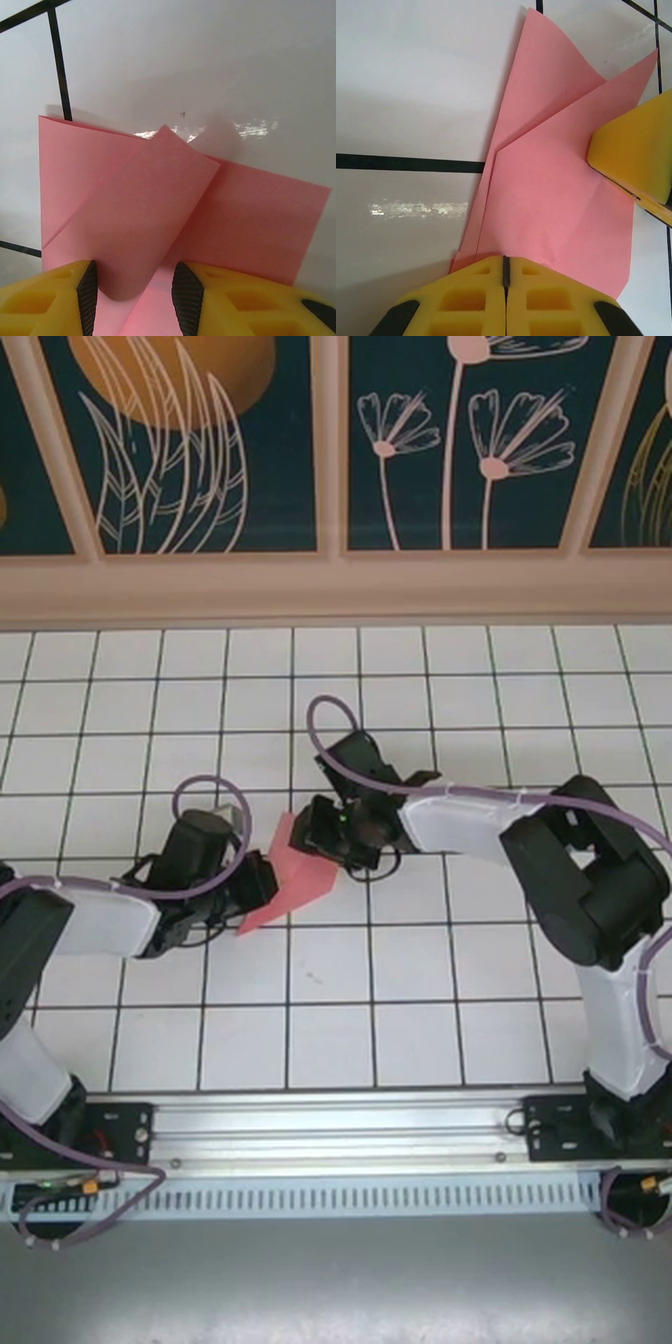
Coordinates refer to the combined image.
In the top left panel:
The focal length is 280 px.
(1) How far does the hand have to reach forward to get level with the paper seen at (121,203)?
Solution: 1.0cm
